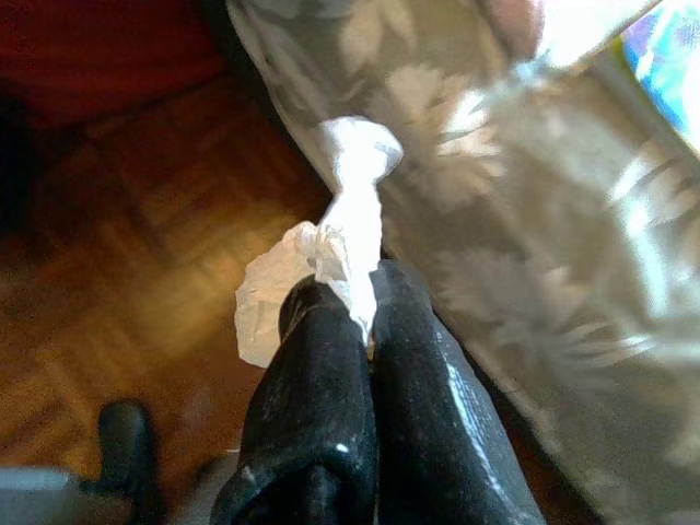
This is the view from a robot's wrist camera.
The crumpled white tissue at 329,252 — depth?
8.1 cm
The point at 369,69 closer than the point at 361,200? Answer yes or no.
No
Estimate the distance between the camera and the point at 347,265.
8.0 cm
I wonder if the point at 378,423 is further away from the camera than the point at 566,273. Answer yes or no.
No
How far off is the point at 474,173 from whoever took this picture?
34.1 cm
